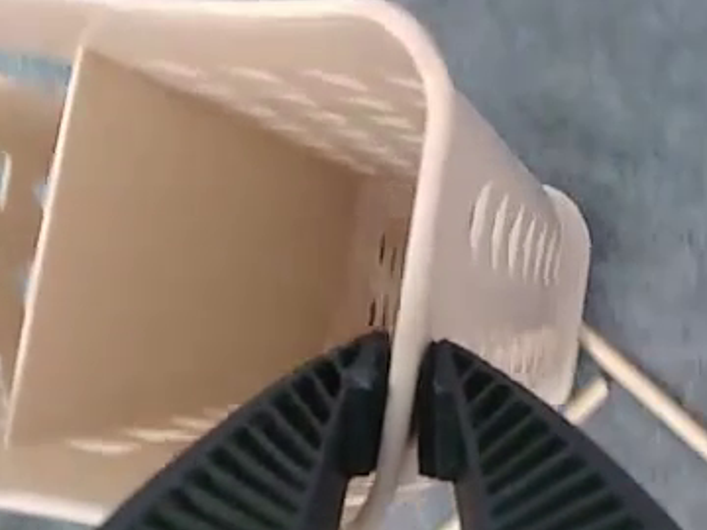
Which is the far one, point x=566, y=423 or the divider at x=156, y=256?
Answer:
The divider at x=156, y=256
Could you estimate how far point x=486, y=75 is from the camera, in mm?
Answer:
285 millimeters
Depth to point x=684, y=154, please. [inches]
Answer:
10.5 inches
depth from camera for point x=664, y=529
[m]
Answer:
0.091 meters
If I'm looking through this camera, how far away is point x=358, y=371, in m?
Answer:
0.122 meters
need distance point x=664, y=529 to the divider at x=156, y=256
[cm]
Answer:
14.9 centimeters
